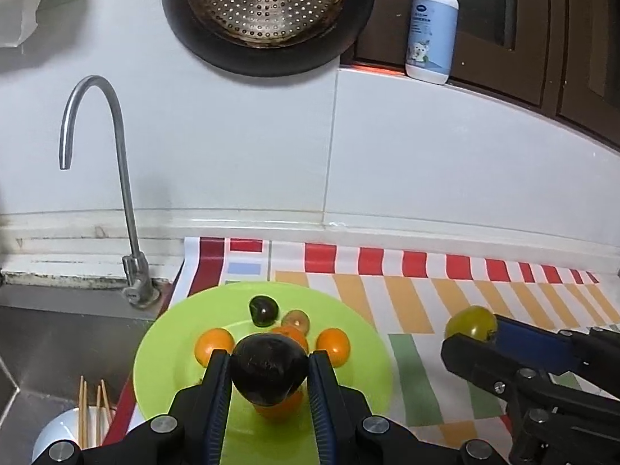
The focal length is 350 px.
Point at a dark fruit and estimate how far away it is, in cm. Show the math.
Location: (268, 366)
Edges: (238, 391), (295, 341)
Apparent size = sqrt((295 - 238)^2 + (391 - 341)^2) = 76 px
Actual size: about 2.6 cm
Distance from the camera = focal length * actual size / apparent size = 350 * 2.6 / 76 = 12.0 cm
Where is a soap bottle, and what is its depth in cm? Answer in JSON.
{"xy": [433, 11], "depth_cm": 29.0}
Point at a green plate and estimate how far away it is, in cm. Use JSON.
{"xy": [261, 450], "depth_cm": 22.3}
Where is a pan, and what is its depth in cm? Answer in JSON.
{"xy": [280, 6], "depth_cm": 26.5}
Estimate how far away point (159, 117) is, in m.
0.37
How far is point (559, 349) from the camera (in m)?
0.12
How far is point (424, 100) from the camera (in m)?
0.35
